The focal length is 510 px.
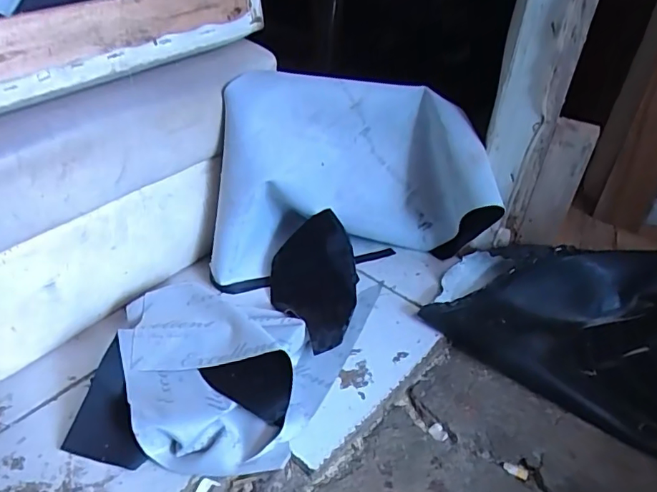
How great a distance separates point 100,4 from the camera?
1.772ft

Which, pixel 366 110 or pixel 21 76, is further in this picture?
pixel 366 110

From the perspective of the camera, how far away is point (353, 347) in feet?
2.27

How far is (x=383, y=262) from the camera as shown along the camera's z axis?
2.756ft

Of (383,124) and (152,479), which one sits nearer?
(152,479)

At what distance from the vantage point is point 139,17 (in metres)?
0.58

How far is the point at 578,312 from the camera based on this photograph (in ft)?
2.38

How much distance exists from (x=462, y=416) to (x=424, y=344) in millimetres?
107

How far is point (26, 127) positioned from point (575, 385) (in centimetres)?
71.3

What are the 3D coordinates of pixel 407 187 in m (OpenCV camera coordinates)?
(0.126, -0.094, 0.820)

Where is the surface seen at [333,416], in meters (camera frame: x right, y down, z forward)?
(0.006, 0.203, 0.611)

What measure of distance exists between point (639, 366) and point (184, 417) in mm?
575

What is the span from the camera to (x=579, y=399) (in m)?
0.65

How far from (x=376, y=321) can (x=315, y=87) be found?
349mm

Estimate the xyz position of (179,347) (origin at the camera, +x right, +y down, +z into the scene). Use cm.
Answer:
(-17.9, 12.2, 61.7)

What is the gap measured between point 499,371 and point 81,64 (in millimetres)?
628

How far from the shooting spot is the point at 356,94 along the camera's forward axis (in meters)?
0.76

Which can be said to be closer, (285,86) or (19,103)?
(19,103)

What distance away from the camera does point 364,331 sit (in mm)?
720

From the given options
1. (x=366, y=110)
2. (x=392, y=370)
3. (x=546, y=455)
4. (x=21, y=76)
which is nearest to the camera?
(x=21, y=76)

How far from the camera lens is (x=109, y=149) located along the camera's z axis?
2.004ft

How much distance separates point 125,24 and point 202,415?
0.44 metres

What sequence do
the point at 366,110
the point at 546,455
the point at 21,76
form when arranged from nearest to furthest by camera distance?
the point at 21,76
the point at 546,455
the point at 366,110
